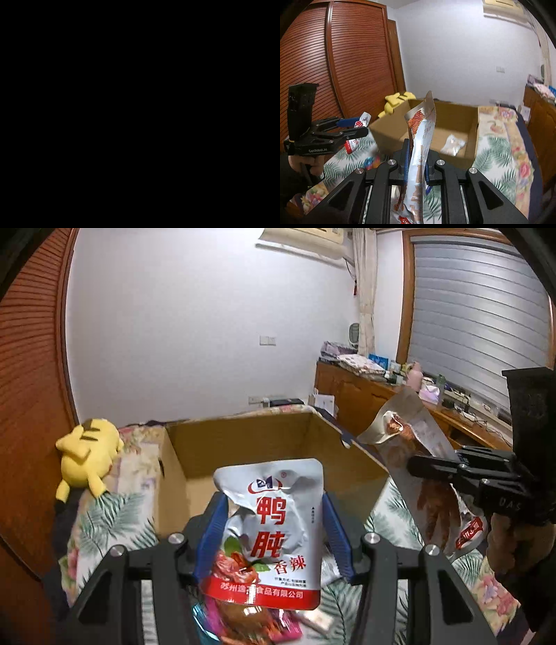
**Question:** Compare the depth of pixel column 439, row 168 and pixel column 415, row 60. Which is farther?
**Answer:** pixel column 415, row 60

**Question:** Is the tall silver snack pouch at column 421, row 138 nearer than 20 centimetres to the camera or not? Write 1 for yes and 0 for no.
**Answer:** 1

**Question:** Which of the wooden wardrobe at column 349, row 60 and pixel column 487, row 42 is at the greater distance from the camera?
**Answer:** pixel column 487, row 42

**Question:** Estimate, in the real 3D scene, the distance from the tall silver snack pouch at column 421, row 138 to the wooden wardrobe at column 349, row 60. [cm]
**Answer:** 92.9

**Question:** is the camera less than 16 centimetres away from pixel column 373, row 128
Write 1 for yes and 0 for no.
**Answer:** 0

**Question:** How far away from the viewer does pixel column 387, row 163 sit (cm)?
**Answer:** 7.7

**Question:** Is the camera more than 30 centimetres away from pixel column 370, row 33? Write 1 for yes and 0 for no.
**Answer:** 1

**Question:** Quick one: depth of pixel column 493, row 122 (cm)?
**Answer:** 83.8

